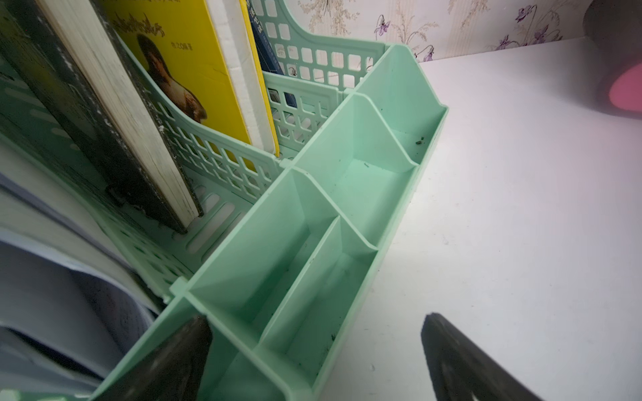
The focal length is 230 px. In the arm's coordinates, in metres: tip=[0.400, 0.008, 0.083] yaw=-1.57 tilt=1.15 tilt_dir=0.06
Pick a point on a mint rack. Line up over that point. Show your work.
Mint rack: pixel (273, 265)
Where the gripper would land: (331, 349)
Error right in the picture ≈ -0.036 m
Error up in the picture ≈ 0.043 m
Picture right, in the arm's axes = (cos(yaw), sin(yaw)) = (cos(-1.57), sin(-1.57)) = (0.001, -1.000)
Picture up, in the arm's axes = (-sin(yaw), cos(yaw)) = (1.000, 0.001)
Move = error right × picture right + error up × picture up = -0.036 × (0.001, -1.000) + 0.043 × (1.000, 0.001) = (0.043, 0.036) m
New position = tip + move = (0.400, 0.008) + (0.043, 0.036) = (0.443, 0.044) m
Distance to move = √(0.043² + 0.036²) = 0.056 m
Lined up to begin with (within 0.02 m)? 0.056 ≥ 0.02, so no
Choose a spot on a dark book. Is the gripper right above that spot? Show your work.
Dark book: pixel (61, 45)
Where the gripper would land: (331, 349)
Error right in the picture ≈ -0.123 m
Error up in the picture ≈ 0.110 m
Picture right, in the arm's axes = (cos(yaw), sin(yaw)) = (cos(-1.57), sin(-1.57)) = (0.001, -1.000)
Picture up, in the arm's axes = (-sin(yaw), cos(yaw)) = (1.000, 0.001)
Move = error right × picture right + error up × picture up = -0.123 × (0.001, -1.000) + 0.110 × (1.000, 0.001) = (0.110, 0.123) m
New position = tip + move = (0.400, 0.008) + (0.110, 0.123) = (0.510, 0.131) m
Distance to move = √(0.110² + 0.123²) = 0.165 m
Lined up (within 0.02 m)? 0.165 ≥ 0.02, so no
